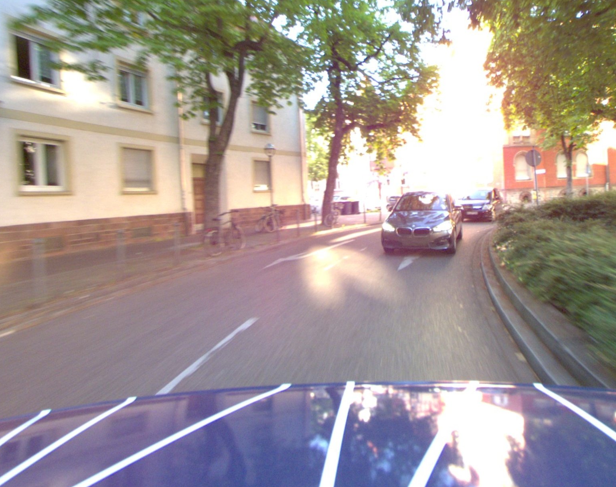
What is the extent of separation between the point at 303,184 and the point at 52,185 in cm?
1206

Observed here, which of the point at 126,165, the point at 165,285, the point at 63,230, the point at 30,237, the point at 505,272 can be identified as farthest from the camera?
the point at 126,165

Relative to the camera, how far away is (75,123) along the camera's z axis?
11.8m

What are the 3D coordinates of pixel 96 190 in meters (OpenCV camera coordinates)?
(-6.65, -1.75, 12.47)

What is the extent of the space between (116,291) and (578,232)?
30.3ft

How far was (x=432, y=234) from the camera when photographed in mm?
8327

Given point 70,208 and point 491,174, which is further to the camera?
point 491,174

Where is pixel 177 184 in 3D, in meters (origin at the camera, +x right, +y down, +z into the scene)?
(-5.11, -2.40, 15.17)

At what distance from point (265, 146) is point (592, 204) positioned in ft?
48.0

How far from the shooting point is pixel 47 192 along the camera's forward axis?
1142cm

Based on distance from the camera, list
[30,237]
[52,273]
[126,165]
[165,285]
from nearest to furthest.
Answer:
[165,285]
[52,273]
[30,237]
[126,165]

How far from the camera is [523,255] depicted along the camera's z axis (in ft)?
18.1

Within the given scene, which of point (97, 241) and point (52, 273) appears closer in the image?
point (52, 273)

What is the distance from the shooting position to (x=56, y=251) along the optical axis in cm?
1162

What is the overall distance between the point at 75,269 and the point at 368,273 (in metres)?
7.35

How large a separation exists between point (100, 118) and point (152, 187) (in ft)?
9.57

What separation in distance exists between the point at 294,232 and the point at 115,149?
7316 mm

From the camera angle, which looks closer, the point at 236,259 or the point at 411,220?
the point at 411,220

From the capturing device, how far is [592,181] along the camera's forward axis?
31077 mm

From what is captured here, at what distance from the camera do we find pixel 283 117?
19.9 meters

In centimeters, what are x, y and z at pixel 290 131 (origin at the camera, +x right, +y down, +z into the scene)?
(-91, -634, 2032)

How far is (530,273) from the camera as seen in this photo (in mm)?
4592

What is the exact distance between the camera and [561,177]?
103ft
